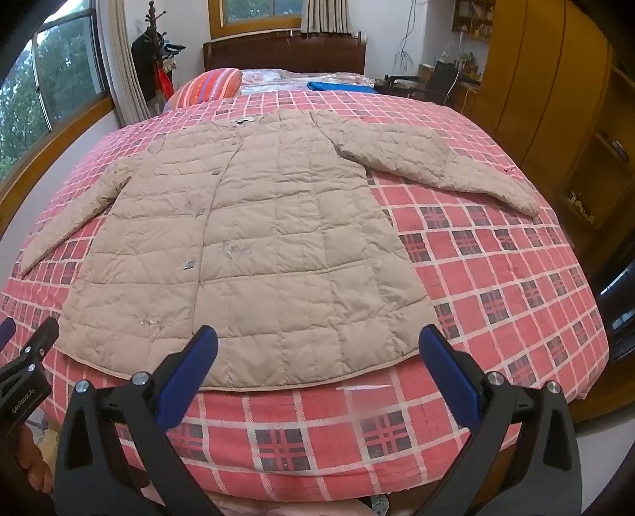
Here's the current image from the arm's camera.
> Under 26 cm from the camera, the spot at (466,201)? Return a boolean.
false
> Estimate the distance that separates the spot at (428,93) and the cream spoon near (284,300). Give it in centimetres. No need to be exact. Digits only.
no cream spoon in view
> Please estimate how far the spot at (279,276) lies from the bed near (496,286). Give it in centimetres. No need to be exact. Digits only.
26
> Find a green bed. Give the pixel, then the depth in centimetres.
not found
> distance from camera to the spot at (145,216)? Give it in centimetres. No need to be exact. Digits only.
30
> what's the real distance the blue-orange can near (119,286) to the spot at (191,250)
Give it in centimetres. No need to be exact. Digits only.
not in frame
